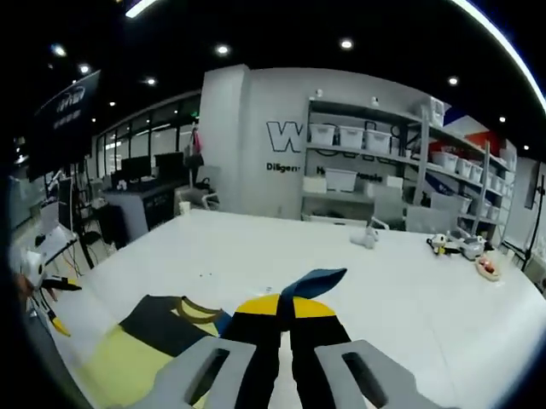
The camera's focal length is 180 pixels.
> Which would the camera see as farther away: the spot at pixel (416, 203) or the spot at pixel (333, 152)?
The spot at pixel (333, 152) is the farther one.
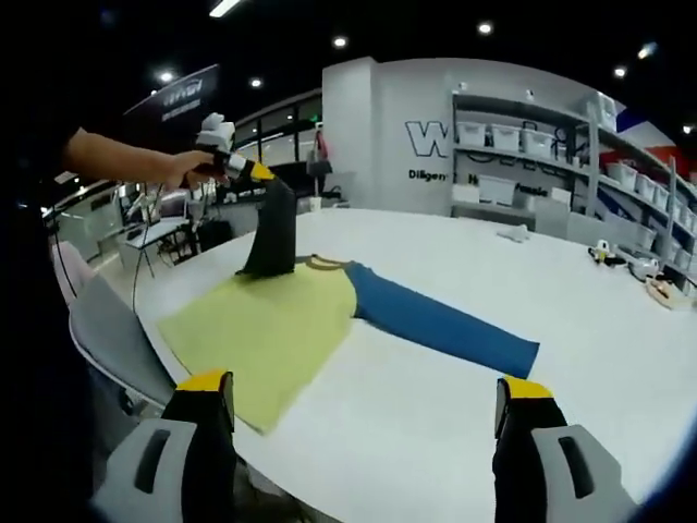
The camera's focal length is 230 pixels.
> Which would the camera see as farther away: the dark sleeve at (269, 234) or the garment at (272, 328)?
The dark sleeve is the farther one.
